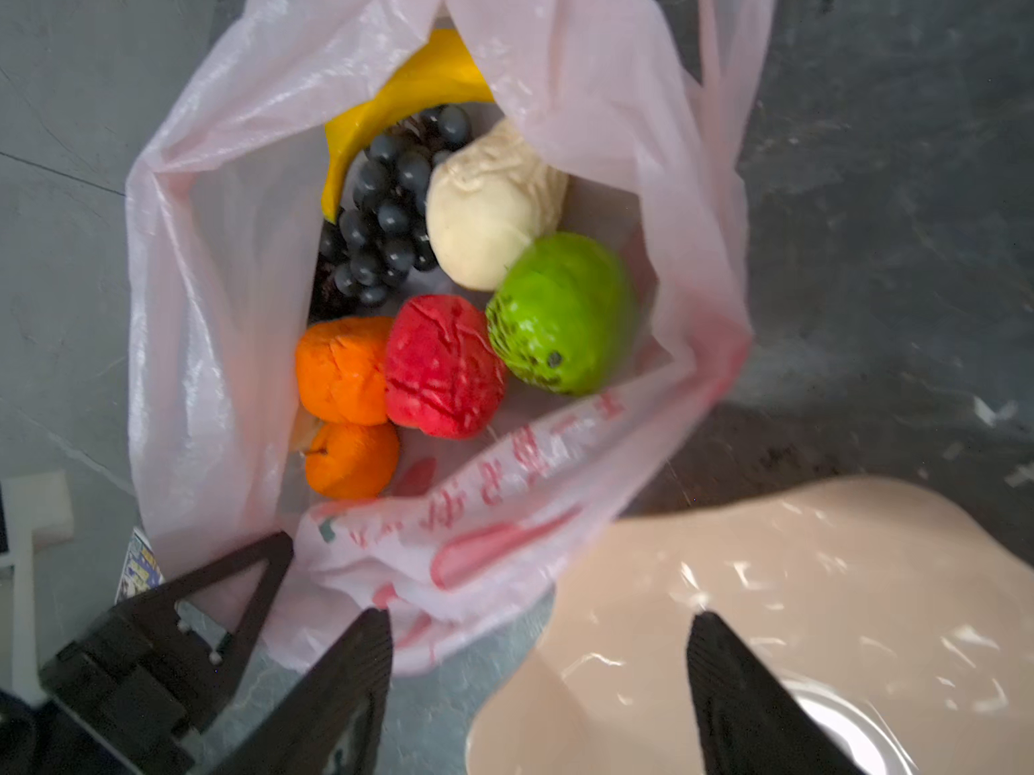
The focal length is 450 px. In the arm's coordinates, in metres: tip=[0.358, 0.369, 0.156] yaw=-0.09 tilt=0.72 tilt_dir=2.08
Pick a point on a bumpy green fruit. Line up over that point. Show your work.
Bumpy green fruit: pixel (561, 309)
Going straight down, the gripper lands at: (632, 538)
Gap right in the picture ≈ -0.026 m
Gap up in the picture ≈ 0.083 m
Picture right, in the arm's axes = (cos(yaw), sin(yaw)) = (cos(-0.09), sin(-0.09)) = (0.996, -0.090)
Picture up, in the arm's axes = (-sin(yaw), cos(yaw)) = (0.090, 0.996)
Move = gap right × picture right + gap up × picture up = -0.026 × (0.996, -0.090) + 0.083 × (0.090, 0.996) = (-0.018, 0.085) m
Goal = tip + move = (0.358, 0.369) + (-0.018, 0.085) = (0.340, 0.454) m
Distance to move = √((-0.018)² + 0.085²) = 0.087 m
Already lined up (within 0.02 m)? 0.087 ≥ 0.02, so no
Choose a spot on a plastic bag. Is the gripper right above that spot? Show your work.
Plastic bag: pixel (454, 552)
Going straight down, the gripper lands at: (632, 538)
Gap right in the picture ≈ -0.065 m
Gap up in the picture ≈ -0.007 m
Picture right, in the arm's axes = (cos(yaw), sin(yaw)) = (cos(-0.09), sin(-0.09)) = (0.996, -0.090)
Picture up, in the arm's axes = (-sin(yaw), cos(yaw)) = (0.090, 0.996)
Move = gap right × picture right + gap up × picture up = -0.065 × (0.996, -0.090) + (-0.007) × (0.090, 0.996) = (-0.065, -0.001) m
Goal = tip + move = (0.358, 0.369) + (-0.065, -0.001) = (0.293, 0.368) m
Distance to move = √((-0.065)² + (-0.001)²) = 0.065 m
Lined up (within 0.02 m)? 0.065 ≥ 0.02, so no
